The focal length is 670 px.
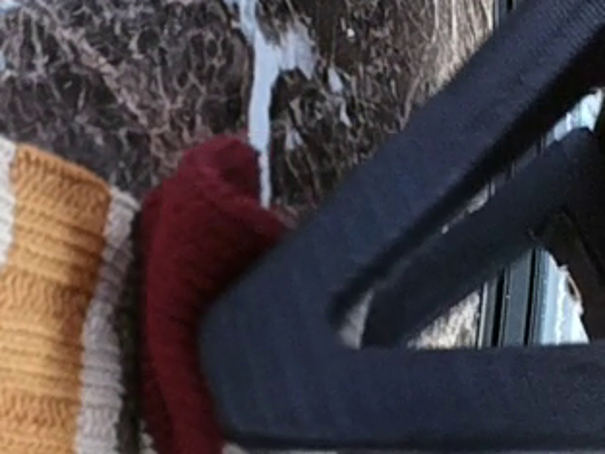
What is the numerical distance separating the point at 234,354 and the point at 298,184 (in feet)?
0.179

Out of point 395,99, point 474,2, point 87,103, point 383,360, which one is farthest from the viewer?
point 474,2

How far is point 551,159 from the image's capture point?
10.2 cm

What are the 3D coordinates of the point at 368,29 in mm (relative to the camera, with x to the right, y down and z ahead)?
(15, -43, 142)

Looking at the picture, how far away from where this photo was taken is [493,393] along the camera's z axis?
6.3cm

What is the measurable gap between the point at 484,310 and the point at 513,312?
0.026 meters

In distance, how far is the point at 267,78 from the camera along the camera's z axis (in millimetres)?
116

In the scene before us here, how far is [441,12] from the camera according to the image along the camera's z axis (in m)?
0.172

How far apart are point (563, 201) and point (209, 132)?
0.057 m

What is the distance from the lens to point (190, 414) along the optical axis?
0.075m

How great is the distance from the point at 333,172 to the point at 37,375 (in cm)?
7.6

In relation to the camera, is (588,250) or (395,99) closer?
(588,250)

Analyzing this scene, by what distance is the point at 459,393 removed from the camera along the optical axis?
63mm

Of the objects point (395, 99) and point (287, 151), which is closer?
point (287, 151)

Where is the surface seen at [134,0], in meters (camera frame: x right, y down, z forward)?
(-0.024, -0.034, 0.092)

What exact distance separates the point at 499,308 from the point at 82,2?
15.7 cm

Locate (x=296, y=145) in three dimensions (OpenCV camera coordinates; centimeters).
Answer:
(-0.1, -1.5, 12.2)

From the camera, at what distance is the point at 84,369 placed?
0.241 ft

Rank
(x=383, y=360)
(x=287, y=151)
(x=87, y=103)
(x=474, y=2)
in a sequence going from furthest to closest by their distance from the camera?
(x=474, y=2)
(x=287, y=151)
(x=87, y=103)
(x=383, y=360)

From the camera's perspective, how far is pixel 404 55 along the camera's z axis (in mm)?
154

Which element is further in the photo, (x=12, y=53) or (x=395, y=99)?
(x=395, y=99)

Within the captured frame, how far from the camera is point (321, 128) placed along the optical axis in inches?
5.02

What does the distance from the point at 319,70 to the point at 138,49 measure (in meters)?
0.044
